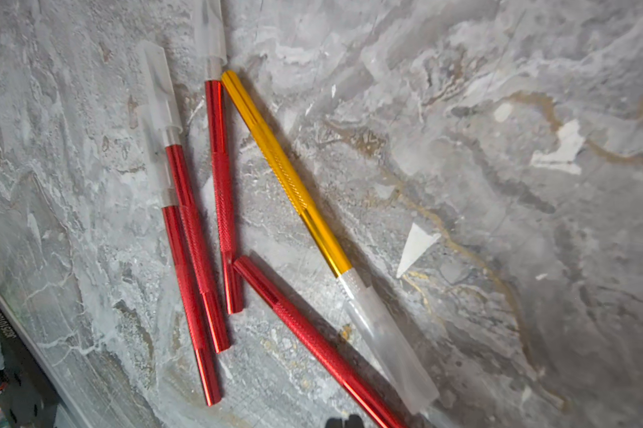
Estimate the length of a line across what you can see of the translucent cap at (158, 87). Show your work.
True span ≈ 4.3 cm
Edge pixels: (148, 41), (167, 127)
Apparent span = √((167 − 148)² + (127 − 41)²) = 88 px
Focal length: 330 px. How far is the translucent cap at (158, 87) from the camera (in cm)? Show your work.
Depth = focal length × true span / apparent span = 330 × 4.3 / 88 = 16.1 cm
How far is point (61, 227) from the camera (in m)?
0.230
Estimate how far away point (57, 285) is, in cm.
24.0
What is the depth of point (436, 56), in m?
0.105
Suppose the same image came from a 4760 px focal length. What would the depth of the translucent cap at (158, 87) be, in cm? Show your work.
Depth = focal length × true span / apparent span = 4760 × 4.3 / 88 = 232.6 cm
